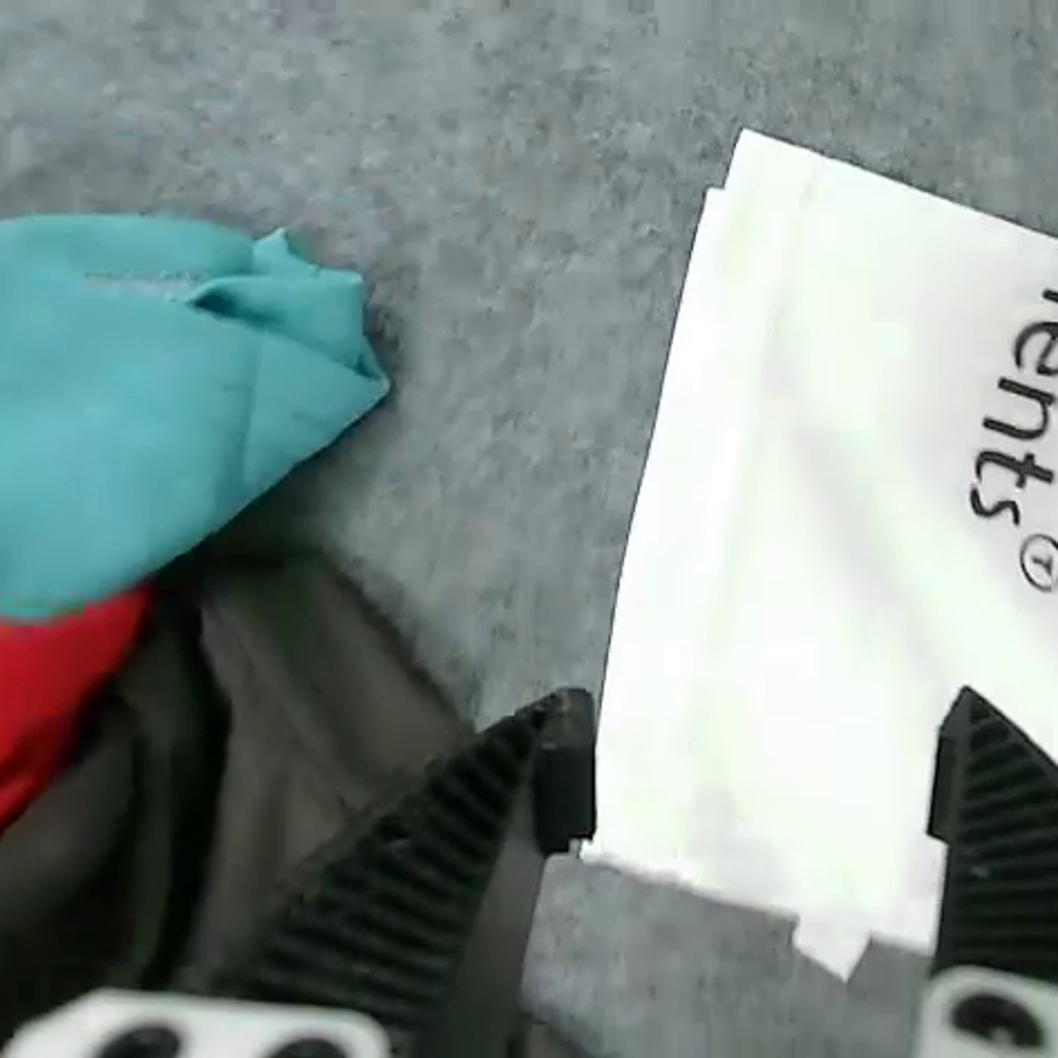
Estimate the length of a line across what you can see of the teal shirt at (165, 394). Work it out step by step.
True size ≈ 6.4 cm
Edge pixels: (165, 218), (165, 564)
Apparent size = 564 − 218 = 346 px
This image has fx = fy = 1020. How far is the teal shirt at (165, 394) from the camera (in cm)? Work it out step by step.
Distance from the camera = focal length × true size / apparent size = 1020 × 6.4 / 346 = 18.9 cm
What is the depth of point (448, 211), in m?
0.20
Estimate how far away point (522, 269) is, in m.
0.20
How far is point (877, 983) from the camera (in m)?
0.22
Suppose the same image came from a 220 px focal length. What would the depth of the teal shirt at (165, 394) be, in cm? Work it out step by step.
Distance from the camera = focal length × true size / apparent size = 220 × 6.4 / 346 = 4.1 cm
